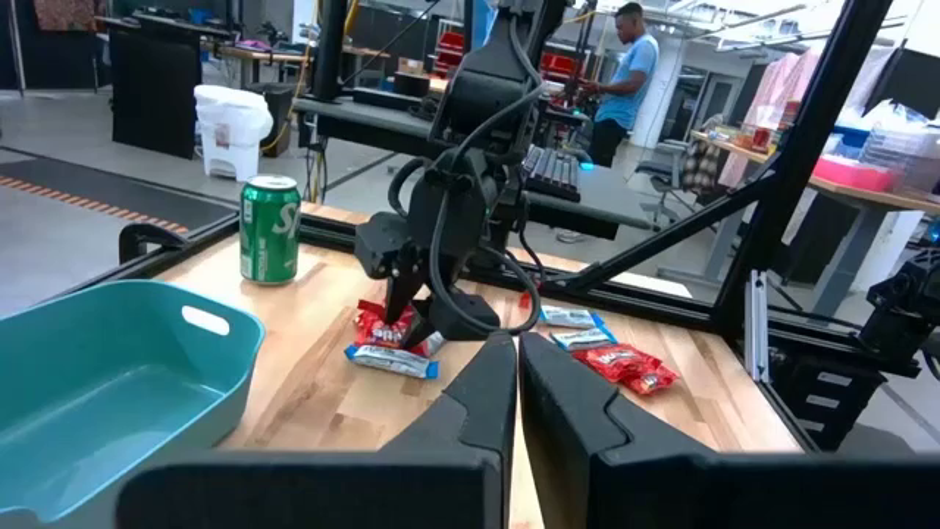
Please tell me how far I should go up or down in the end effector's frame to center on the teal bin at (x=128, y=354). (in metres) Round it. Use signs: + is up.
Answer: -0.14
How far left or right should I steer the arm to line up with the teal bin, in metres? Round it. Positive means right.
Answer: -0.29
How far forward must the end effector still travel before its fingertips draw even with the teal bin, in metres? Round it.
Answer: 0.24
